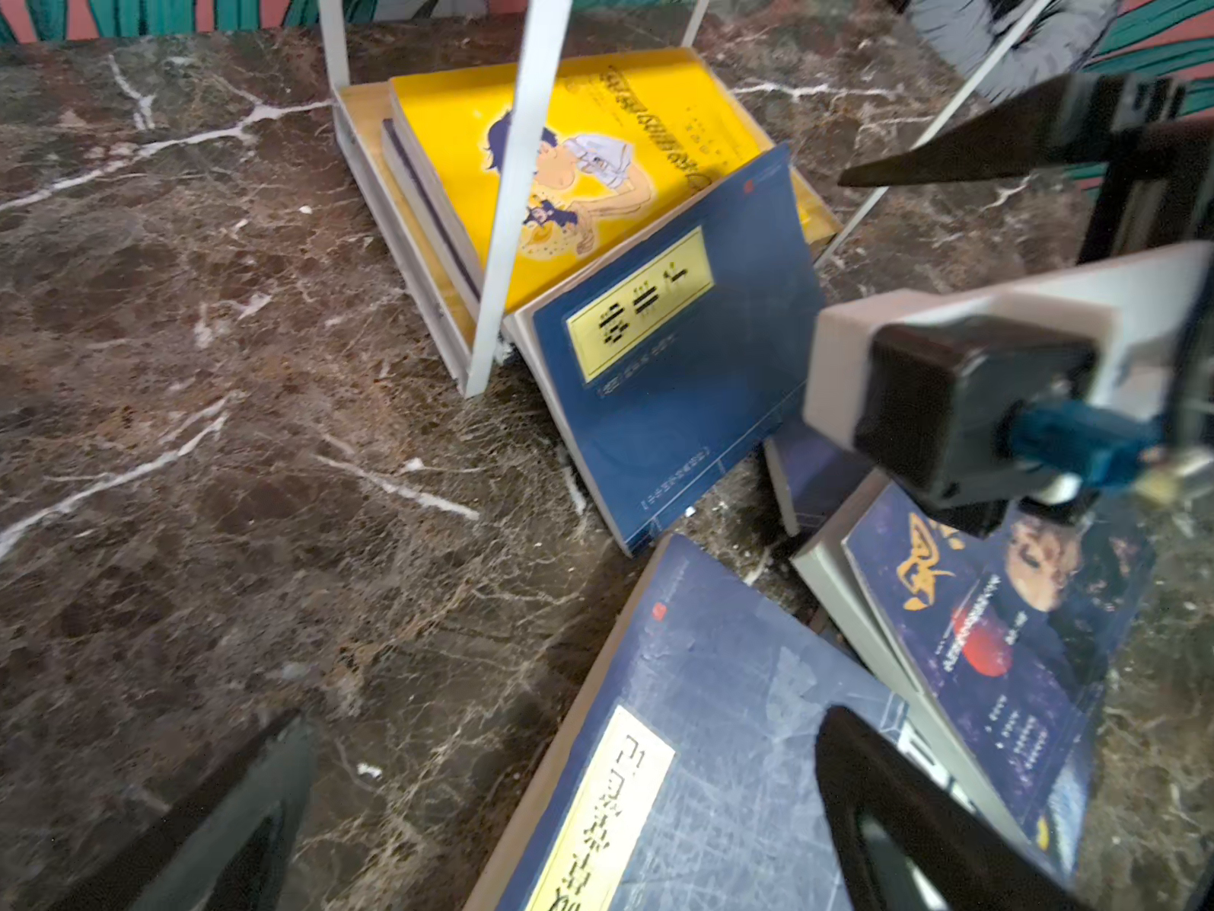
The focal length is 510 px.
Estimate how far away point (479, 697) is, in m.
0.23
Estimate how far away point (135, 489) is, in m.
0.23
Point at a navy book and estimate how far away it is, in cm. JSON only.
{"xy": [1009, 614], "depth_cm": 26.3}
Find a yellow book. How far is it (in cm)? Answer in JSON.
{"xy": [648, 131], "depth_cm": 31.0}
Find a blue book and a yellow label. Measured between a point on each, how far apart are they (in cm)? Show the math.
Blue book: pixel (664, 347), depth ≈ 25.7 cm
Yellow label: pixel (669, 283), depth ≈ 25.2 cm
Offset in the image plane ≈ 2.9 cm
Depth offset = 25.7 − 25.2 = 0.5 cm
Straight-line distance = √(offset in the image plane² + depth offset²) = √(2.9² + 0.5²) = 2.9 cm
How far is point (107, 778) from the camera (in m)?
0.19
